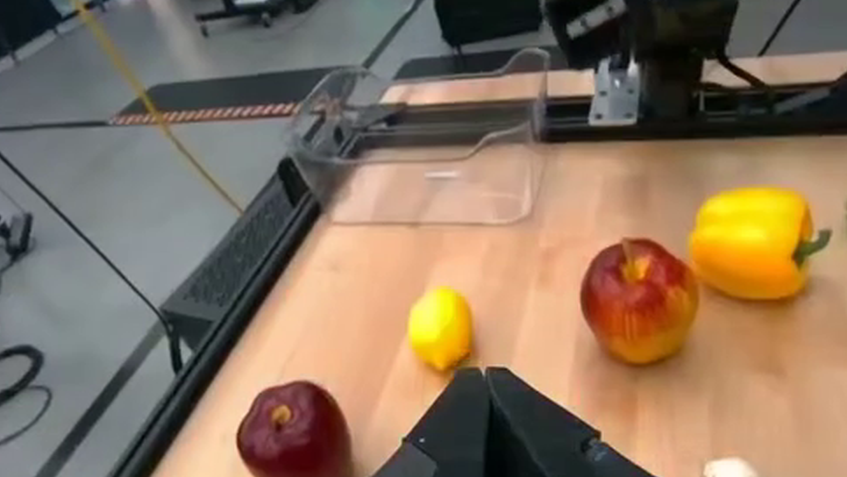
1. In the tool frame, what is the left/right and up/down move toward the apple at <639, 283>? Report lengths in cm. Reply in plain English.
Move 12 centimetres to the right and 6 centimetres down.
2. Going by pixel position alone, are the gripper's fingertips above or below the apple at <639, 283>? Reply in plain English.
In the picture, the gripper's fingertips are below the apple at <639, 283>.
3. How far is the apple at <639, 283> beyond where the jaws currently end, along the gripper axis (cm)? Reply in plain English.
25 centimetres along the approach axis.
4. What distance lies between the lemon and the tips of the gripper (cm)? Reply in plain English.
approx 32 centimetres
